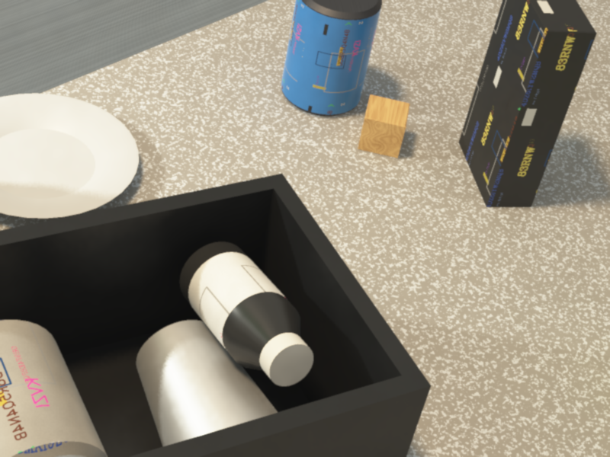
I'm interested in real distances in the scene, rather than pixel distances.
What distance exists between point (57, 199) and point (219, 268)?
0.222m

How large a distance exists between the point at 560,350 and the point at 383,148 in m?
0.248

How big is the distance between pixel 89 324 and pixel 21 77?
52.6 cm

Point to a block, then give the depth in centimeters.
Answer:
(383, 126), 103.2 centimeters

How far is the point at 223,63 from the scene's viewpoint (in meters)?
1.118

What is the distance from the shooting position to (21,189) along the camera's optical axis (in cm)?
94.1

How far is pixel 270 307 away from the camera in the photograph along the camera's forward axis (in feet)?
2.405

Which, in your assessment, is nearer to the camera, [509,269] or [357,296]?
[357,296]

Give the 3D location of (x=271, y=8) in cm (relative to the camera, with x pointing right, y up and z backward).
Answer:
(-3.3, 22.1, -120.2)

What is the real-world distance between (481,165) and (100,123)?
1.072 ft

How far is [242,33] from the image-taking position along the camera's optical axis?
1161 millimetres

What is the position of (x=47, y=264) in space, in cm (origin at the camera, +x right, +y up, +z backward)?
(-16.3, -2.3, -75.9)

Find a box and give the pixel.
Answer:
(524,97)

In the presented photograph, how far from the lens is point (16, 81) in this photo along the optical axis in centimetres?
126.3

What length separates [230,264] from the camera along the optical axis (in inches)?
30.33

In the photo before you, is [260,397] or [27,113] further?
[27,113]

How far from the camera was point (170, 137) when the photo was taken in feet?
3.361

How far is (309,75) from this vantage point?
1052 millimetres

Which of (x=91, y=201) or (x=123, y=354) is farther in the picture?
(x=91, y=201)
